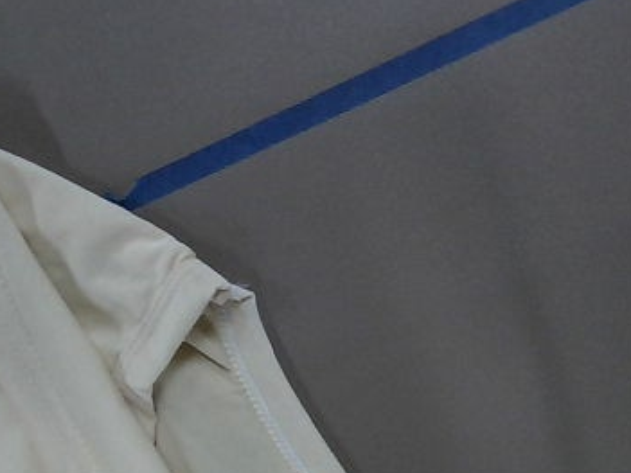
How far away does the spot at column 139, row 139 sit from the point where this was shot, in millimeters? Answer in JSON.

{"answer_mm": 305}

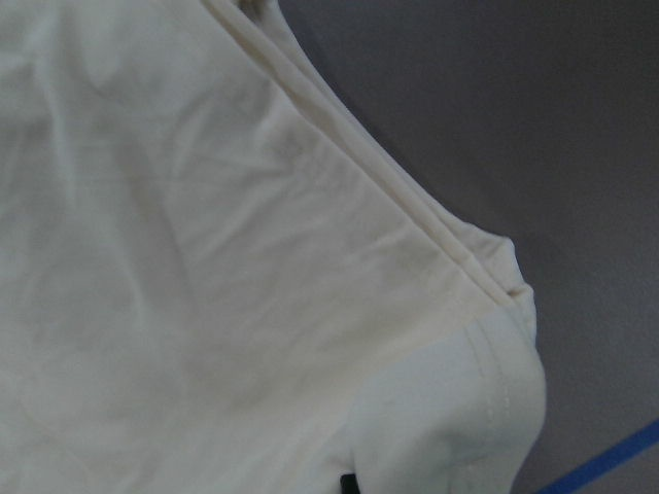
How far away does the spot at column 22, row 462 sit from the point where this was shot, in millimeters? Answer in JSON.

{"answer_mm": 261}

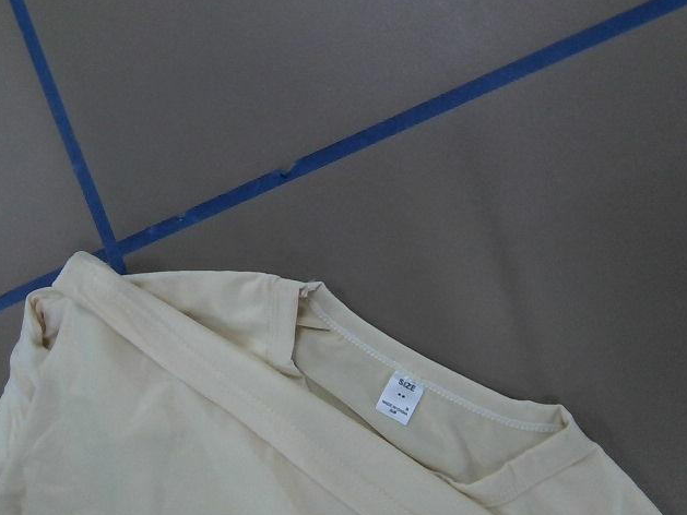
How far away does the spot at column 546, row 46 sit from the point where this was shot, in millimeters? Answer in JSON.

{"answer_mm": 275}

